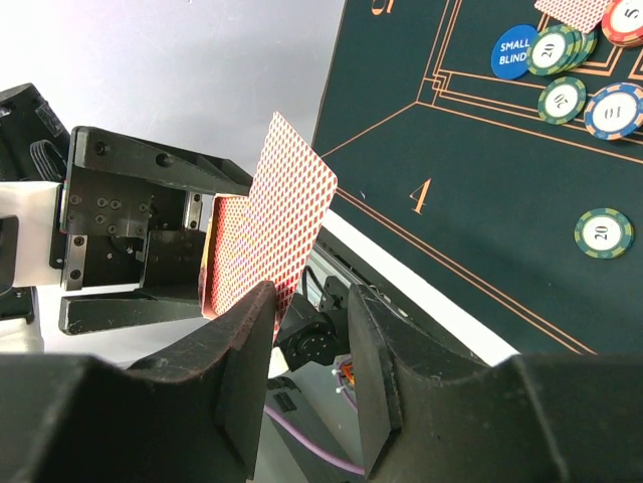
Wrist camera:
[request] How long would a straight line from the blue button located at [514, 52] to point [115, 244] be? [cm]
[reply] 38
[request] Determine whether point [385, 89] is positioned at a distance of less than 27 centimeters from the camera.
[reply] no
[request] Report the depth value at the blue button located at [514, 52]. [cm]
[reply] 37
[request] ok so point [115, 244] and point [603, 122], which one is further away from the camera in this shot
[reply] point [603, 122]
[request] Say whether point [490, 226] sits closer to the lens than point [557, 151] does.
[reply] no
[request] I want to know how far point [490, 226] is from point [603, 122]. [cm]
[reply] 13
